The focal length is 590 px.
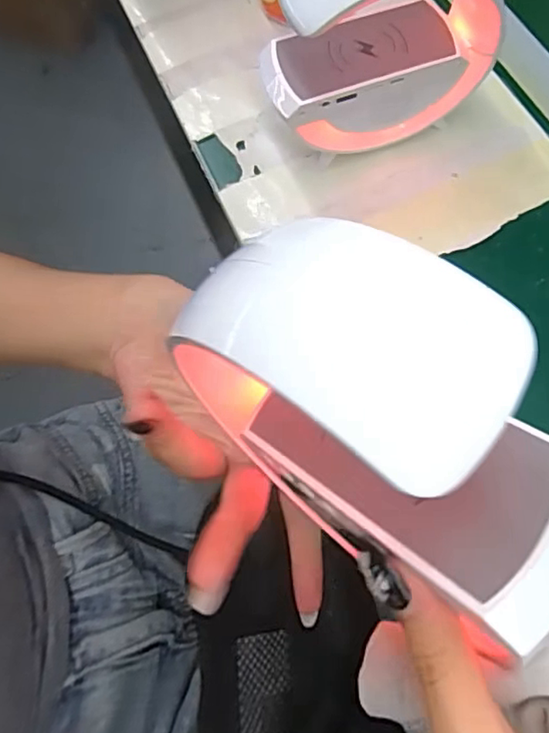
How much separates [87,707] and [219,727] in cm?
9.2

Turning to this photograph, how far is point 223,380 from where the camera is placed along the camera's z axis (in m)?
0.254

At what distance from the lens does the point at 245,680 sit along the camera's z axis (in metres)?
0.471

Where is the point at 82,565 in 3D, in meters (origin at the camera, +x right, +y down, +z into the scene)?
(-0.118, 0.114, 0.449)

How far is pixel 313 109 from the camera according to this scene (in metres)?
0.323

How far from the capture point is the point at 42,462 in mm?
483

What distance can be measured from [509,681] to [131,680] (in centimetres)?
32.4

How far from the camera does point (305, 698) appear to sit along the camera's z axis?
1.526ft

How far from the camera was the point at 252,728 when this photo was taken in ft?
1.537

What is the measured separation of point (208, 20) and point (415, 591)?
450 mm

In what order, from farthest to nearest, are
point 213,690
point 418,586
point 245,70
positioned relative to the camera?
point 213,690 → point 245,70 → point 418,586

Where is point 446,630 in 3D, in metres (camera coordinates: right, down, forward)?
(0.051, 0.067, 0.181)

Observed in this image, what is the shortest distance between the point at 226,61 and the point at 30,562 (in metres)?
0.374

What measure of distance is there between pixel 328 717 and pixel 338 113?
401 millimetres

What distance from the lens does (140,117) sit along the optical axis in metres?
1.460

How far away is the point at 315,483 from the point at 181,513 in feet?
1.027

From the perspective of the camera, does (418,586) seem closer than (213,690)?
Yes

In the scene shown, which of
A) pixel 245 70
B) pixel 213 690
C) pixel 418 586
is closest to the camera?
pixel 418 586

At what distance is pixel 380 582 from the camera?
185 mm

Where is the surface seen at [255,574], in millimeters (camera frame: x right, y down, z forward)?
(-6, 134, 480)

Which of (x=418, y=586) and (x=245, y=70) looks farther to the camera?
(x=245, y=70)

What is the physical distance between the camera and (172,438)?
0.238m
